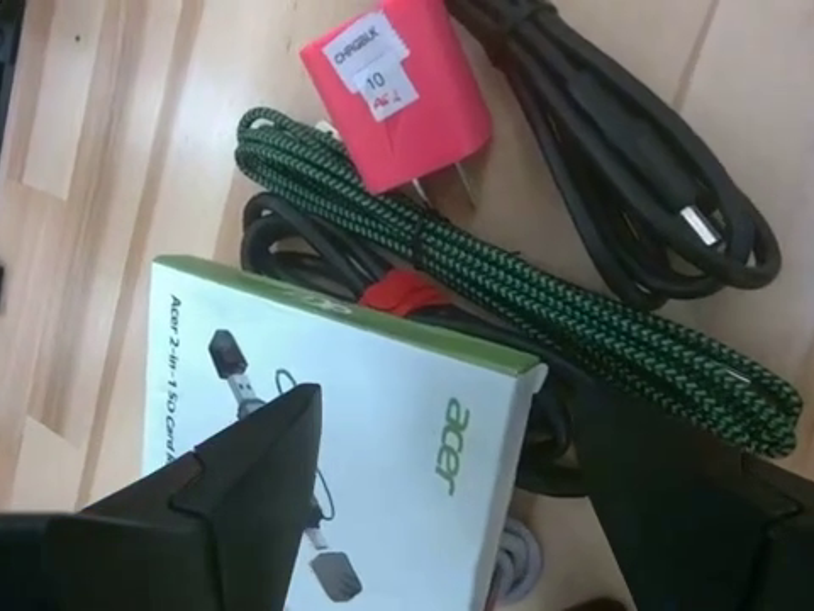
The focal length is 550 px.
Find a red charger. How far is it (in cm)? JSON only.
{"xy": [387, 65], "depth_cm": 12.4}
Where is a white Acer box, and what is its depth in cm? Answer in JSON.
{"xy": [429, 389], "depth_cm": 11.4}
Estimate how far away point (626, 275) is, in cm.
12.3
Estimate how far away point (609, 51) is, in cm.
14.4
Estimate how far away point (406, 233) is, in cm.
15.4
